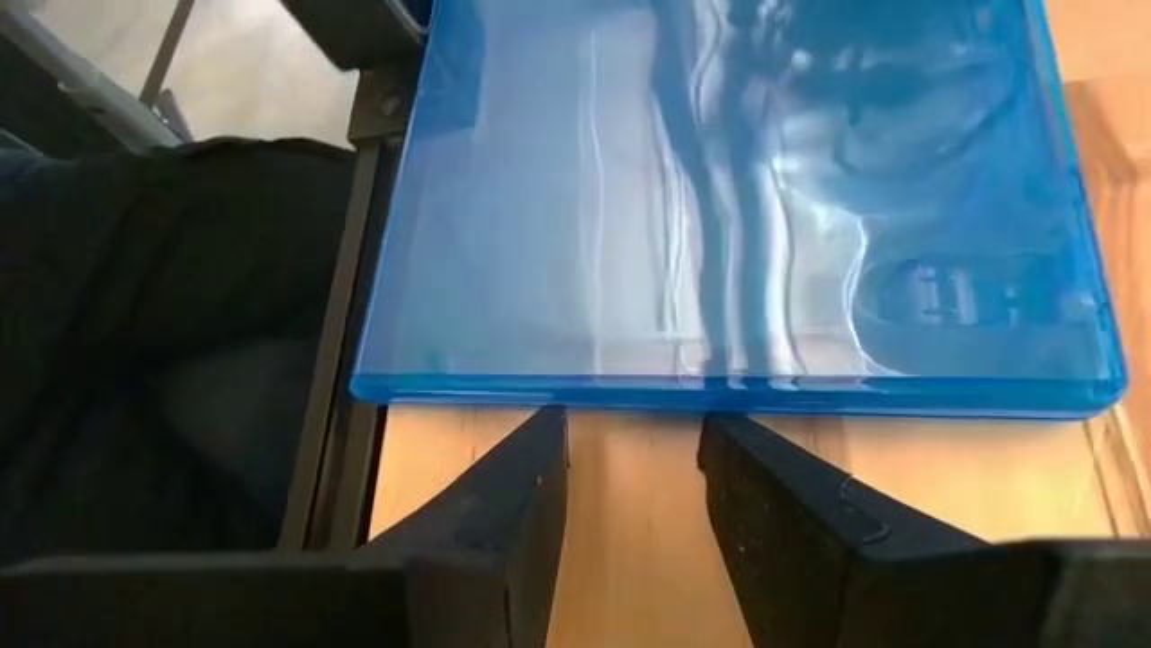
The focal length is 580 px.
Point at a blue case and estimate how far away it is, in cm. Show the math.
Pixel: (741, 213)
Opposite edges: (391, 208), (1087, 208)
Size in the image = 1087 - 391 = 696 px
Physical size ≈ 13.7 cm
Distance = focal length × physical size / size in the image = 580 × 13.7 / 696 = 11.4 cm
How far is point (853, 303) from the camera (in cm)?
10.4
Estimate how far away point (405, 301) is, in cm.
12.4
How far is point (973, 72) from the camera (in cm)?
11.6
